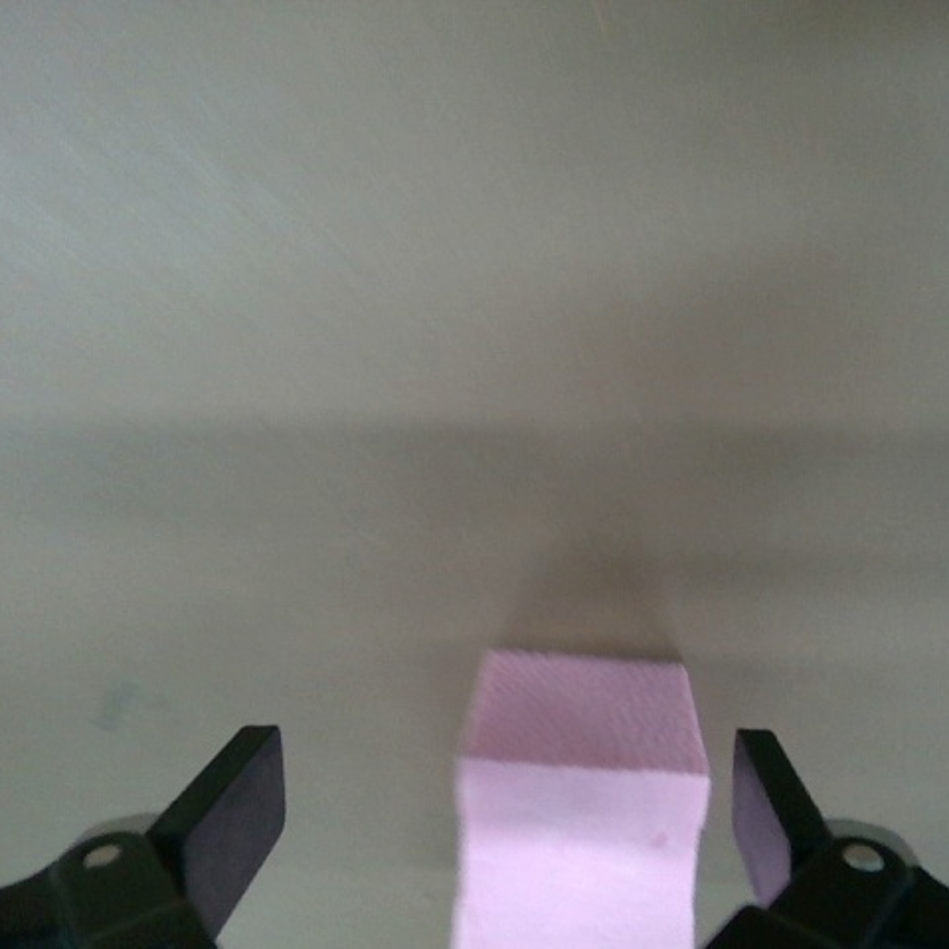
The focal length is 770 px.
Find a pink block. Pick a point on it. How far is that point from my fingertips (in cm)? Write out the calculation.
Where the fingertips would meet: pixel (507, 772), depth: about 16.4 cm
Pink block: pixel (582, 791), depth: about 17.9 cm
Ahead = object depth - fingertip depth = 17.9 - 16.4 = 1.5 cm
Right of the fingertips: about 1.6 cm
Down from the fingertips: about 1.0 cm
Total distance = sqrt(ahead^2 + right^2 + down^2) = sqrt(1.5^2 + 1.6^2 + 1.0^2) = 2.4 cm
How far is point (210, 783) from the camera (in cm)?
12.6
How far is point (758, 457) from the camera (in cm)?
21.6
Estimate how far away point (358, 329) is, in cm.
21.3
